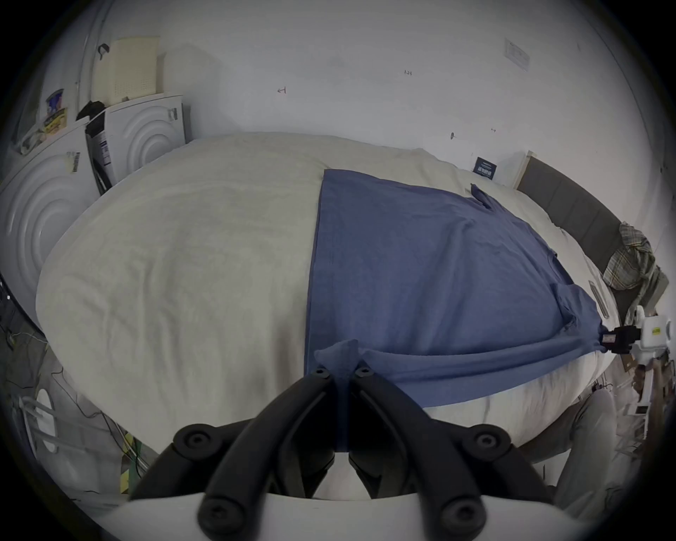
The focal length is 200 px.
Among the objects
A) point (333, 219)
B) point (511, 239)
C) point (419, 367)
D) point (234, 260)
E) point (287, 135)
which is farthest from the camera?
point (287, 135)

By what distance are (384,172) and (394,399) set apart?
52.9 centimetres

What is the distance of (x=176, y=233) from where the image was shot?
0.227 meters

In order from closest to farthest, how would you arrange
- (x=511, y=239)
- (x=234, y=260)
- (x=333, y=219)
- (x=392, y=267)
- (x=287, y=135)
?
(x=234, y=260) < (x=392, y=267) < (x=333, y=219) < (x=511, y=239) < (x=287, y=135)

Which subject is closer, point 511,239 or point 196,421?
point 196,421

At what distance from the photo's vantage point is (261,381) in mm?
134

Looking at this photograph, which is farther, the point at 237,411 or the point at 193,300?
the point at 193,300

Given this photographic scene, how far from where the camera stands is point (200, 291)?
17.6cm

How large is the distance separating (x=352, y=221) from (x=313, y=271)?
0.377 ft

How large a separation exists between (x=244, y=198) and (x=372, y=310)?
0.279 m

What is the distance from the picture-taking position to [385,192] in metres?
0.373

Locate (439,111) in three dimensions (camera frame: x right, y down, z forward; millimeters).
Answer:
(561, -884, 786)

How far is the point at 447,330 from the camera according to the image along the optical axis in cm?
18.5

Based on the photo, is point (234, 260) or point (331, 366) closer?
point (331, 366)

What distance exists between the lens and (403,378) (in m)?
0.133

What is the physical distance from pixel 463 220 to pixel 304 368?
386 mm

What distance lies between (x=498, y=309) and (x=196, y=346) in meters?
0.346

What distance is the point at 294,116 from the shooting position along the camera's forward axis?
0.870m

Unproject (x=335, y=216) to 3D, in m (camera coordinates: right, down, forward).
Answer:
(-0.005, -0.082, 0.293)

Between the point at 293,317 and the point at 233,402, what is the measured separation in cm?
9.1

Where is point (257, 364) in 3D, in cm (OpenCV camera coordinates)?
(-6.6, 7.5, 14.2)

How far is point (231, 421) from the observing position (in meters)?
0.108

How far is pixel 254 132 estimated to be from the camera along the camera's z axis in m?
0.825
